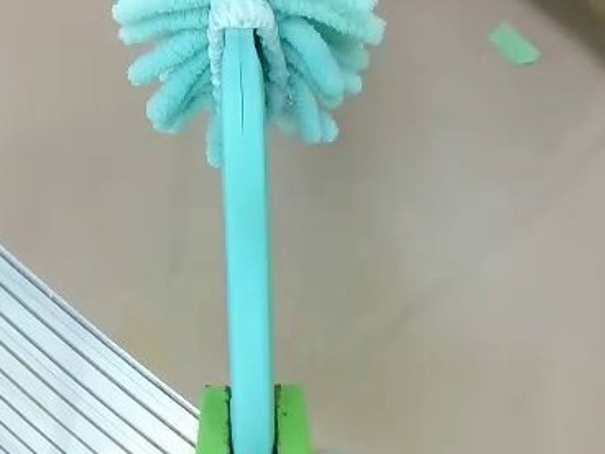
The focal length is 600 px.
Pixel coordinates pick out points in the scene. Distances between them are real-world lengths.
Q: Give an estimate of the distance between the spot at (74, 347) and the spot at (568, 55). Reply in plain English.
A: 0.565 m
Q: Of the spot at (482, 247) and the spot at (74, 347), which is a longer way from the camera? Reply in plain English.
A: That's the spot at (74, 347).
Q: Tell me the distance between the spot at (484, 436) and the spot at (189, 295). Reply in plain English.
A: It comes to 0.251 m.
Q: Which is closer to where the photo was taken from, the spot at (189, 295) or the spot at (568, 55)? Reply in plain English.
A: The spot at (568, 55), it seems.
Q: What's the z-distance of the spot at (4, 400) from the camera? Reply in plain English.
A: 0.641 m from the camera.
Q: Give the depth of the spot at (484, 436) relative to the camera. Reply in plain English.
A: It's about 0.422 m away.
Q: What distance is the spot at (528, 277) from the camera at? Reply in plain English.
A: Somewhere near 0.410 m.
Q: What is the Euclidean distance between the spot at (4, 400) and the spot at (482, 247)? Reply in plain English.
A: That's roughly 0.570 m.
